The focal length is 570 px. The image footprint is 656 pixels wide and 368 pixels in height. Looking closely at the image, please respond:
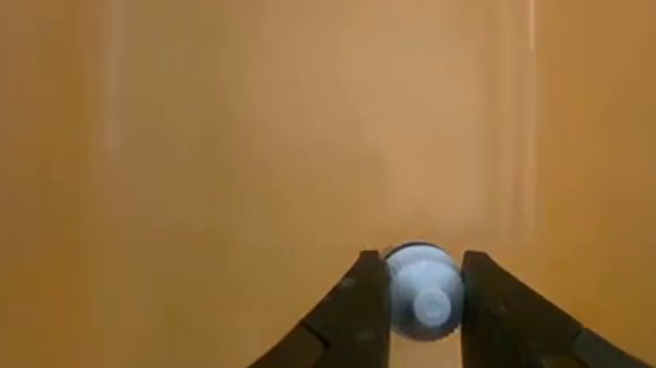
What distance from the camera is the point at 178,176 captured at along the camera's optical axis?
143mm

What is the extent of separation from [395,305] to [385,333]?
20mm

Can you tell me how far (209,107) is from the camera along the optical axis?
0.479 ft

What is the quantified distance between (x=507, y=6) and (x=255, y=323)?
4.13 inches

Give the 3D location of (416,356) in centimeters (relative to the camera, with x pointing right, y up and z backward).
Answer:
(2.2, -4.3, -14.0)

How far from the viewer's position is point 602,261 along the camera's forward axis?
134 millimetres

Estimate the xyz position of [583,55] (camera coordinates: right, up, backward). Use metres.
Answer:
(0.064, 0.032, -0.137)

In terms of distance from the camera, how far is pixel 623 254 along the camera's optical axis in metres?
0.13

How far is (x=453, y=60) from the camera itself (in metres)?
0.15

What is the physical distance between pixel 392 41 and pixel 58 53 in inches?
3.13

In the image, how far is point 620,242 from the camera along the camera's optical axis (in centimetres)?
13.0

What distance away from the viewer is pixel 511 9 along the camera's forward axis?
0.15 m

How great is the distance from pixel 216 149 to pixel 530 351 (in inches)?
3.79

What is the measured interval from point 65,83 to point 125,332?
6.0 centimetres

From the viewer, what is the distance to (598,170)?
0.13 m

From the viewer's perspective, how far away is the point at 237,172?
144 mm

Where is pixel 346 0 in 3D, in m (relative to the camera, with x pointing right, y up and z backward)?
(0.005, 0.048, -0.148)

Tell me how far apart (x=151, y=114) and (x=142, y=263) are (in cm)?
3.7
